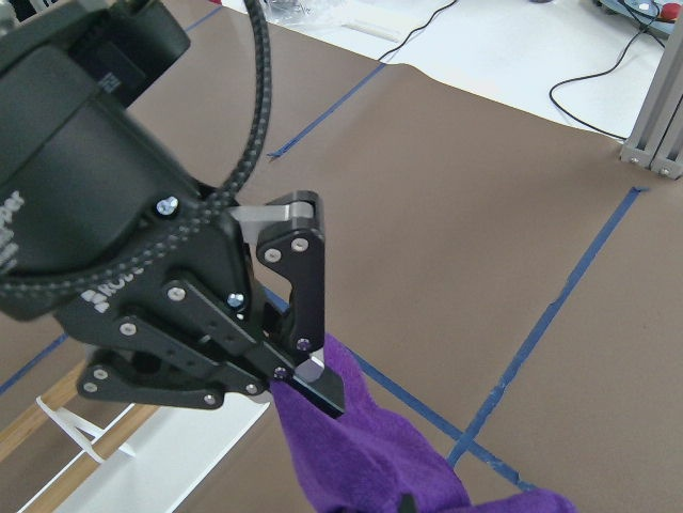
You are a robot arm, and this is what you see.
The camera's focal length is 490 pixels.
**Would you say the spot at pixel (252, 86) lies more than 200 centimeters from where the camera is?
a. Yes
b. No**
b.

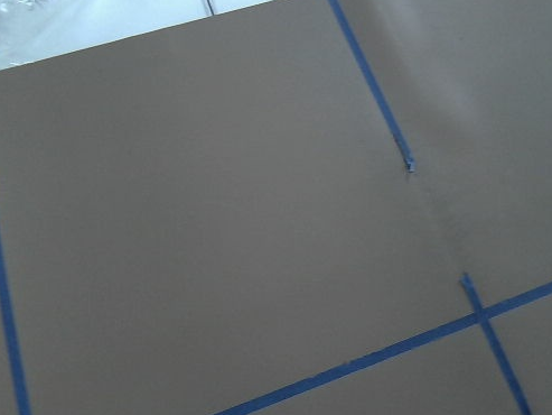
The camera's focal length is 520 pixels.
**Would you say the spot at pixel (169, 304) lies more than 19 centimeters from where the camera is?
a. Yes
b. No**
a.

